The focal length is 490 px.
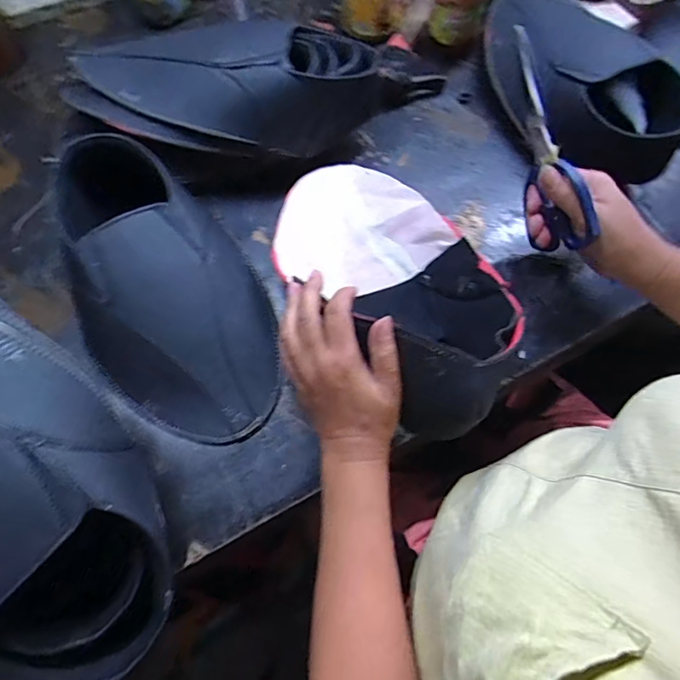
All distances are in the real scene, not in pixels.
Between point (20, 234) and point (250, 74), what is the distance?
293 millimetres

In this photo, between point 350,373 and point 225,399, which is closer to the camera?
point 350,373

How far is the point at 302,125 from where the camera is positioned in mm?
503

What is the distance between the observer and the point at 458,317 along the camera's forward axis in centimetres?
46.2

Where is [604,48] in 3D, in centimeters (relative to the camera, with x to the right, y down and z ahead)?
(31.4, -34.6, 58.7)

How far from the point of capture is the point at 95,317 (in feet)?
1.449

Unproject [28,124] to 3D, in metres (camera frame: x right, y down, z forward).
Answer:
(-0.367, -0.253, 0.582)

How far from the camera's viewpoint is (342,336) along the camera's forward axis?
38.7cm

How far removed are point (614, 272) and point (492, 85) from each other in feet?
0.952

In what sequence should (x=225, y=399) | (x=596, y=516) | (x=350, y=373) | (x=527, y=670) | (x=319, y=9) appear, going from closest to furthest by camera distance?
(x=527, y=670) < (x=596, y=516) < (x=350, y=373) < (x=225, y=399) < (x=319, y=9)

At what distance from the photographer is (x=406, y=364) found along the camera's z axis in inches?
15.50

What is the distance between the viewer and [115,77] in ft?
1.566

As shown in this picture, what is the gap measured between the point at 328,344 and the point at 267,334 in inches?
3.98

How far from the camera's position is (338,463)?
392 millimetres

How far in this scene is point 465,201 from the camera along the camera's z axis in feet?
1.789

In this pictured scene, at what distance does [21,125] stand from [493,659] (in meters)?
0.695

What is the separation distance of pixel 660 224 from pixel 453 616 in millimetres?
487

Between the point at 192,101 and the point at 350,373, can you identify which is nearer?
the point at 350,373

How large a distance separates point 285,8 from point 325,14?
2.33 inches

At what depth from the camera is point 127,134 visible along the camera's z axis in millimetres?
480

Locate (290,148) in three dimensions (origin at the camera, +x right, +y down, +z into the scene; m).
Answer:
(-0.051, -0.196, 0.507)

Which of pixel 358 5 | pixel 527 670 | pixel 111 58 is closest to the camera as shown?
pixel 527 670

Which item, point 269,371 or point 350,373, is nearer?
point 350,373
